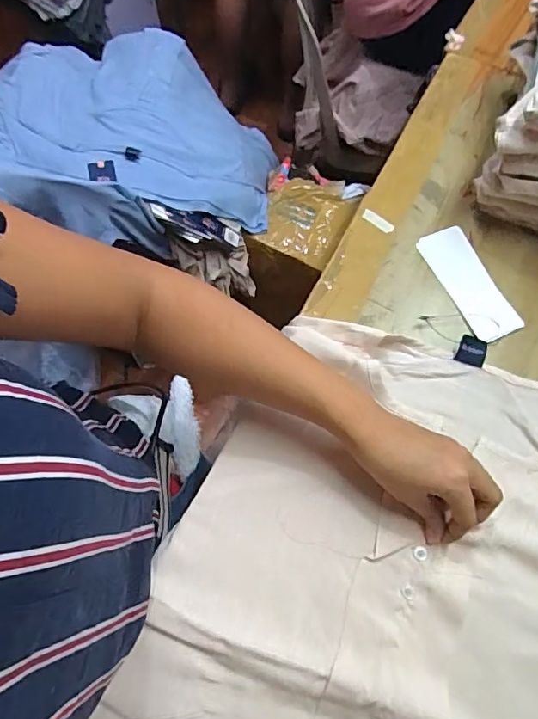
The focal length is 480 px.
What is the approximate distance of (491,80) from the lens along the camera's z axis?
539 mm

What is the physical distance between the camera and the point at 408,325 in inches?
17.52

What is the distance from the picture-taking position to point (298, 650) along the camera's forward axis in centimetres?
33.5

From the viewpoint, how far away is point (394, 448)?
33.5 cm

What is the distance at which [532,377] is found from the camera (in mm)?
420

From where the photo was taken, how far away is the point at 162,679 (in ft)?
1.104

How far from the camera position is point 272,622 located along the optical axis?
345mm

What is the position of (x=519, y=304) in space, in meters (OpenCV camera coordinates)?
(0.235, -0.051, 0.447)

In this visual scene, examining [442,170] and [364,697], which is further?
[442,170]

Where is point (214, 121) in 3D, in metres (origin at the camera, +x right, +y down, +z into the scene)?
(-0.119, -0.519, 1.040)

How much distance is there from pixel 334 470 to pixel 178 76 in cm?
89.1

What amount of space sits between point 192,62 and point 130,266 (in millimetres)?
915

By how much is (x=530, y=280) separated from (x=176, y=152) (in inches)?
27.37

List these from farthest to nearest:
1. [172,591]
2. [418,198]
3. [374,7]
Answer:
[374,7] → [418,198] → [172,591]

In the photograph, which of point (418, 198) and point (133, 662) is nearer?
point (133, 662)

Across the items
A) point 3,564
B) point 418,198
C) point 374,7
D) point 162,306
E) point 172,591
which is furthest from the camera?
point 374,7

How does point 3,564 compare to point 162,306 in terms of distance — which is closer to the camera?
point 3,564

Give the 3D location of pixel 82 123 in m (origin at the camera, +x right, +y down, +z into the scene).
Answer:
(-0.353, -0.446, 0.900)

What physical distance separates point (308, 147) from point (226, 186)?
361 millimetres

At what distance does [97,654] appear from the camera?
11.07 inches

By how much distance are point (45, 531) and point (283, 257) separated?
887 millimetres

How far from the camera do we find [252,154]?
3.469 ft

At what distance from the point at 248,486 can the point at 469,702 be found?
208 millimetres
